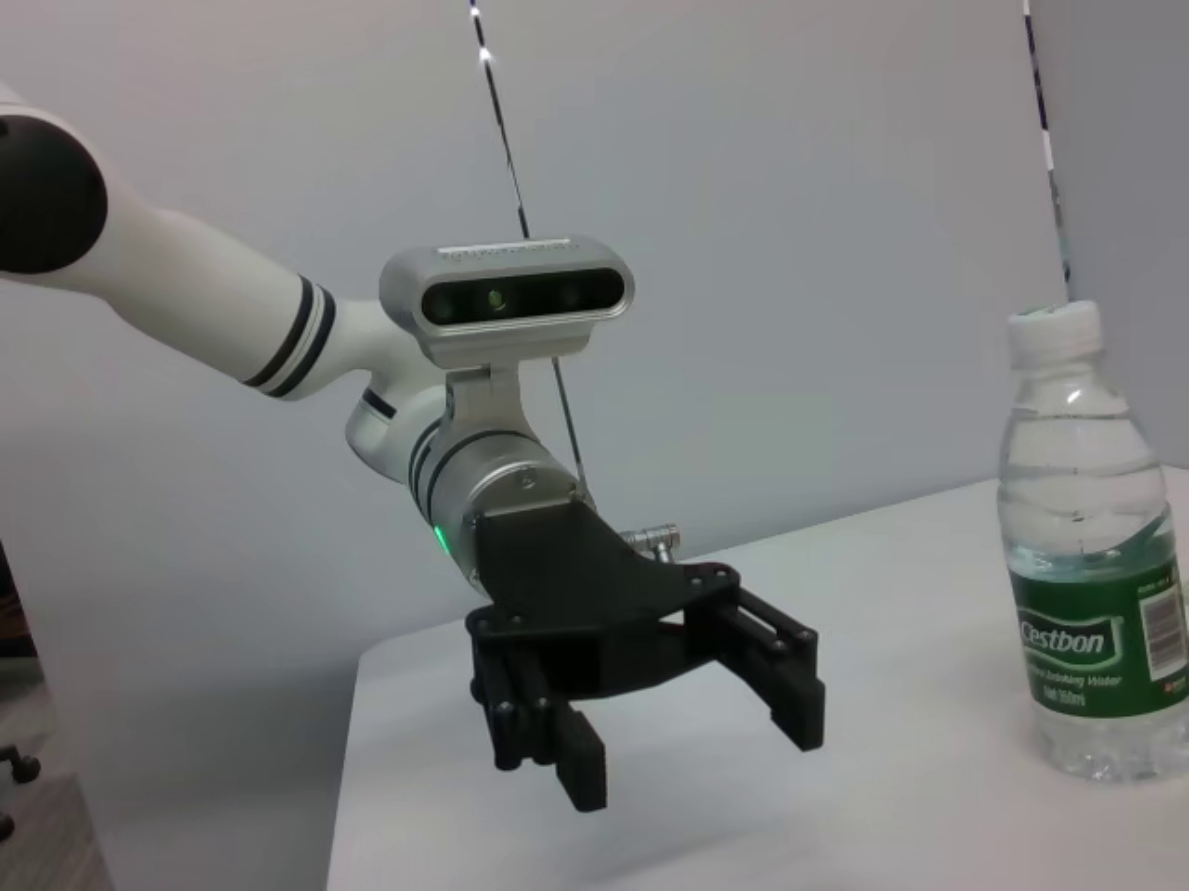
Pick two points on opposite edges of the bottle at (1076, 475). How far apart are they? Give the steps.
Real size ~ 17.6 cm
Edge pixels: (1047, 310), (1132, 780)
Apparent size = sqrt((1132 - 1047)**2 + (780 - 310)**2) = 478 px
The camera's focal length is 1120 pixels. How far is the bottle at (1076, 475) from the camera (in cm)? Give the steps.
Distance = focal length * real size / apparent size = 1120 * 17.6 / 478 = 41.2 cm
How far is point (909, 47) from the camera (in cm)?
85.1
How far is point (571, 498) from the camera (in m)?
0.441
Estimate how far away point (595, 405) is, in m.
0.860
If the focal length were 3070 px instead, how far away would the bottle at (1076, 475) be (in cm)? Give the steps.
Distance = focal length * real size / apparent size = 3070 * 17.6 / 478 = 113.0 cm
